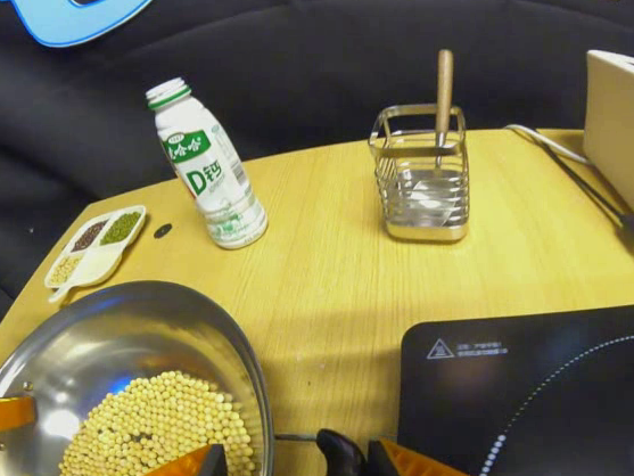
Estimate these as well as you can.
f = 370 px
Distance of the surface at x=311, y=437 from the lens?
A. 0.070 m
B. 0.142 m
C. 0.202 m
D. 0.100 m

C. 0.202 m

What's the range from the camera to the surface at x=269, y=177?
A. 4.660 m
B. 1.078 m
C. 0.518 m
D. 2.241 m

C. 0.518 m

The surface at x=386, y=64 closer than 0.4 m to the lens?
A. No
B. Yes

A. No

